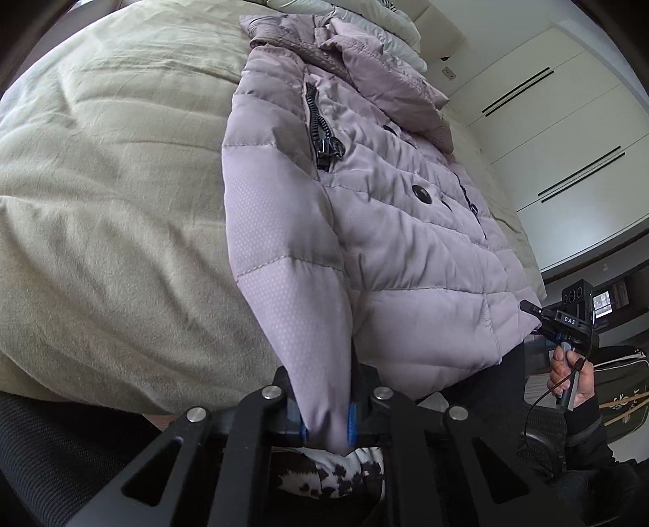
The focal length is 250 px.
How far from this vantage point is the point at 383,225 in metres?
0.17

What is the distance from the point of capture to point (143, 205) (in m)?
0.10

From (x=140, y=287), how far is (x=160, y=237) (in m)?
0.03

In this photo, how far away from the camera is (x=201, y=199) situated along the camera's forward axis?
0.13 m

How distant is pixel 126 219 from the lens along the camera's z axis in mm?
98

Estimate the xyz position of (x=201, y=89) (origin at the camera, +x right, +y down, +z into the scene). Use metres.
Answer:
(-0.108, -0.168, 0.150)

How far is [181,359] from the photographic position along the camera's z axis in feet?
0.32

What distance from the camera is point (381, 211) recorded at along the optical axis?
178 millimetres

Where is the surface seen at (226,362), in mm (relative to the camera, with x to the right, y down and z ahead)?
(-47, 39, 109)

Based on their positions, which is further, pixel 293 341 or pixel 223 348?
pixel 223 348

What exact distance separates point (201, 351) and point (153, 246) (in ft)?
0.19

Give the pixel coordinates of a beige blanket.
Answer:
(109, 211)

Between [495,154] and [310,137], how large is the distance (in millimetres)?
2178

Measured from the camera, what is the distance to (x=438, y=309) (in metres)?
0.17

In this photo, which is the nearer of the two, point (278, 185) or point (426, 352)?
point (278, 185)

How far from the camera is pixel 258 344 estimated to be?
0.12 meters

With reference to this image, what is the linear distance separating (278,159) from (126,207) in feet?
0.29

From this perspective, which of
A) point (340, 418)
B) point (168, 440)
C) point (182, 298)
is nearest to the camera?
point (168, 440)
